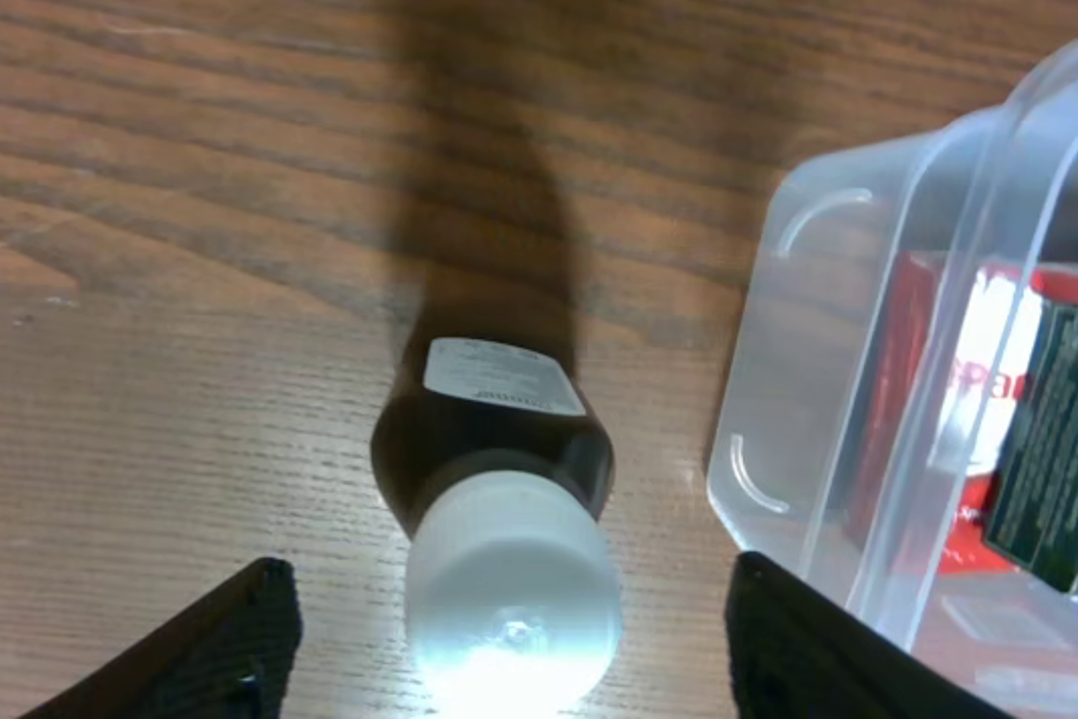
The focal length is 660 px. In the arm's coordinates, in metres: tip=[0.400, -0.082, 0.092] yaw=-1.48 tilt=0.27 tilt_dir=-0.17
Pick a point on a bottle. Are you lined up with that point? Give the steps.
Bottle: at (487, 445)
Going straight down, the gripper lands at: (489, 588)
Offset right in the image ≈ 0.001 m
Offset up in the image ≈ 0.012 m
Image right, in the arm's axes = (cos(yaw), sin(yaw)) = (cos(-1.48), sin(-1.48)) = (0.091, -0.996)
Image up, in the arm's axes = (-sin(yaw), cos(yaw)) = (0.996, 0.091)
Move = offset right × image right + offset up × image up = 0.001 × (0.091, -0.996) + 0.012 × (0.996, 0.091) = (0.012, 0.000) m
Goal = tip + move = (0.400, -0.082) + (0.012, 0.000) = (0.412, -0.082) m
Distance to move = √(0.012² + 0.000²) = 0.012 m
Lined up (within 0.02 m)? 0.012 < 0.02, so yes
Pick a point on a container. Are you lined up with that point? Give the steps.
Container: at (1004, 190)
Going straight down, the gripper lands at: (489, 588)
Offset right in the image ≈ 0.075 m
Offset up in the image ≈ 0.058 m
Image right, in the arm's axes = (cos(yaw), sin(yaw)) = (cos(-1.48), sin(-1.48)) = (0.091, -0.996)
Image up, in the arm's axes = (-sin(yaw), cos(yaw)) = (0.996, 0.091)
Move = offset right × image right + offset up × image up = 0.075 × (0.091, -0.996) + 0.058 × (0.996, 0.091) = (0.065, -0.069) m
Goal = tip + move = (0.400, -0.082) + (0.065, -0.069) = (0.465, -0.151) m
Distance to move = √(0.065² + (-0.069)²) = 0.095 m
Lined up (within 0.02 m)? 0.095 ≥ 0.02, so no
